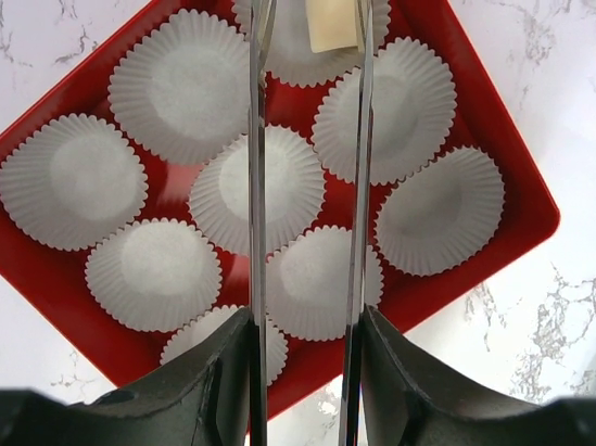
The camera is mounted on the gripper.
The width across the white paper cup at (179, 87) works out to 3 inches.
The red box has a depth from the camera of 9 inches.
